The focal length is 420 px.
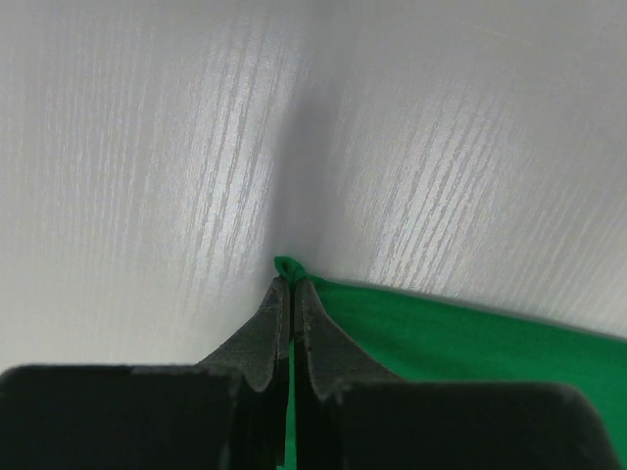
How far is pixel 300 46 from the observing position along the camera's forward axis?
0.406 feet

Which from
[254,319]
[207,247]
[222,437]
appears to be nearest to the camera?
[222,437]

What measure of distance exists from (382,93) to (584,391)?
0.139 m

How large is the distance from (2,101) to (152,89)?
1.99 inches

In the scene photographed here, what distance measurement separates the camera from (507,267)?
0.149 metres

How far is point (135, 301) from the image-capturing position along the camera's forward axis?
160 millimetres

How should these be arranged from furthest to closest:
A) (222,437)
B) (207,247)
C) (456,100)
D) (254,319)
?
(207,247)
(456,100)
(254,319)
(222,437)

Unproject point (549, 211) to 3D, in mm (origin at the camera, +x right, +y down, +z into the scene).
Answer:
(77, -8, 141)

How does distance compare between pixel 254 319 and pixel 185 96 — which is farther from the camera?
pixel 185 96

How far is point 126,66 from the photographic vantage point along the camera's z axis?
0.127 metres

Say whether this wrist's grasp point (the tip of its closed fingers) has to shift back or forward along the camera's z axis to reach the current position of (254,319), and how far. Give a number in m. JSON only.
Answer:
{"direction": "back", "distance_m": 0.046}

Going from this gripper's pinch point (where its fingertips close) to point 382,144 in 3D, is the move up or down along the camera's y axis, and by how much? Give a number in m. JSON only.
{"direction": "up", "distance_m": 0.047}

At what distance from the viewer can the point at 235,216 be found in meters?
0.145

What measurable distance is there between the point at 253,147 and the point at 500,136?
7.7cm

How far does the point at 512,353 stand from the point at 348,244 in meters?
0.077

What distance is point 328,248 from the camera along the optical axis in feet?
0.488

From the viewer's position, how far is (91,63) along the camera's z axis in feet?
0.415

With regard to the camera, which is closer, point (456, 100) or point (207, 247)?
point (456, 100)

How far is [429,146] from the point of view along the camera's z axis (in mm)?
134

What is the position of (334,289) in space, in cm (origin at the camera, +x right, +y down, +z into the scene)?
(0.7, 2.0, 15.3)

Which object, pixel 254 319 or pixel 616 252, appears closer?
pixel 254 319

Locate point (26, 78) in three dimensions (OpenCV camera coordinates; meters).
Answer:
(-0.090, -0.049, 0.129)

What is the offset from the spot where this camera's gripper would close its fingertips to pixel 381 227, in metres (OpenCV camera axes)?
(0.030, -0.021, -0.004)

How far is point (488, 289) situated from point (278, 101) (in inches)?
3.85

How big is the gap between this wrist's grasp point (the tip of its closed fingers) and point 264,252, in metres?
0.016

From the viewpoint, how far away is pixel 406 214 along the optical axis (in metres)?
0.143

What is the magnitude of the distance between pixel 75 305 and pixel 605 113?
0.194 meters
